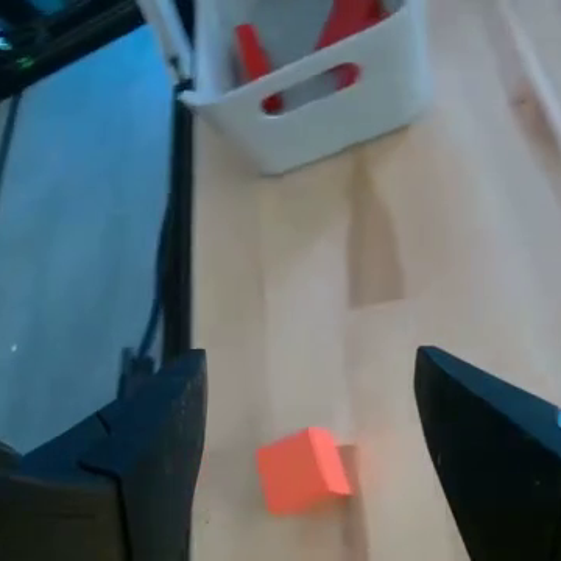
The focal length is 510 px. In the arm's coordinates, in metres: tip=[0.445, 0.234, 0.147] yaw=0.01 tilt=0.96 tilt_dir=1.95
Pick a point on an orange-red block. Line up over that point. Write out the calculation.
Orange-red block: pixel (301, 469)
Going straight down, the gripper lands at: (443, 468)
Offset right in the image ≈ -0.056 m
Offset up in the image ≈ -0.001 m
Image right, in the arm's axes = (cos(yaw), sin(yaw)) = (cos(0.01), sin(0.01)) = (1.000, 0.010)
Image up, in the arm's axes = (-sin(yaw), cos(yaw)) = (-0.010, 1.000)
Move = offset right × image right + offset up × image up = -0.056 × (1.000, 0.010) + (-0.001) × (-0.010, 1.000) = (-0.056, -0.002) m
Target = tip + move = (0.445, 0.234) + (-0.056, -0.002) = (0.389, 0.232) m
Distance to move = √((-0.056)² + (-0.002)²) = 0.056 m
Lined up before moving (within 0.02 m)? 0.056 ≥ 0.02, so no
